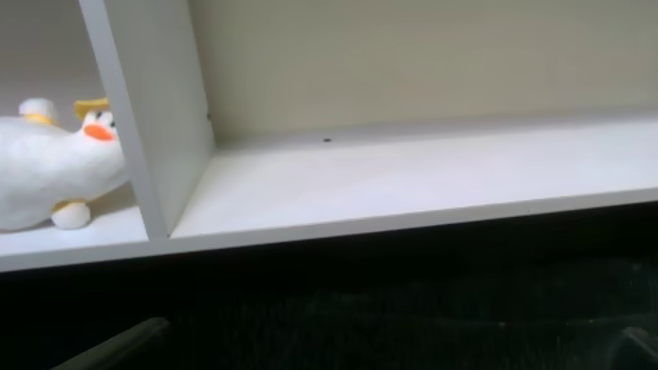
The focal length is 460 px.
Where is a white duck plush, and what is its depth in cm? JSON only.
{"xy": [32, 170], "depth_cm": 28.4}
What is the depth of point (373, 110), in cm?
47.9
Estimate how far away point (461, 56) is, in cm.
46.8
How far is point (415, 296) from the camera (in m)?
0.37
